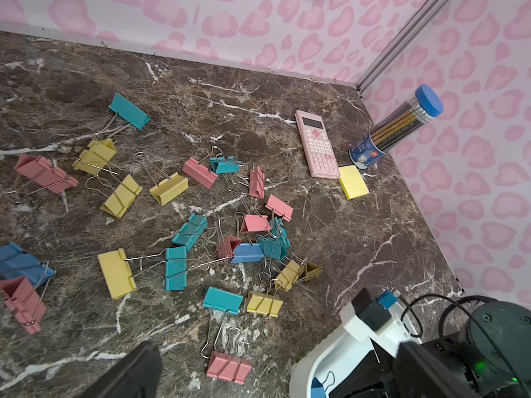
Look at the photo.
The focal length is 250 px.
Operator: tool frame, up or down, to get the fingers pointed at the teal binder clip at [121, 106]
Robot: up
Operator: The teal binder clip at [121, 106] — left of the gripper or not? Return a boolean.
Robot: true
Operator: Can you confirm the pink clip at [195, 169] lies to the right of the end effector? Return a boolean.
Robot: false
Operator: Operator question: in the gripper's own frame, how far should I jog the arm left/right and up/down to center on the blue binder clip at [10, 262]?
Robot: left: 26.3 centimetres, then down: 6.3 centimetres
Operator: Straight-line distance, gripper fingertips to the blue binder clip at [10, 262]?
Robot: about 30.2 centimetres
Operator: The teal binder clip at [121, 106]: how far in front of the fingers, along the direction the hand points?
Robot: about 33.9 centimetres
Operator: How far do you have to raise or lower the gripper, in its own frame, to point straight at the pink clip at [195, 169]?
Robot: down: 3.2 centimetres
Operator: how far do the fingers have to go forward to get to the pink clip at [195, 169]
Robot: about 31.6 centimetres
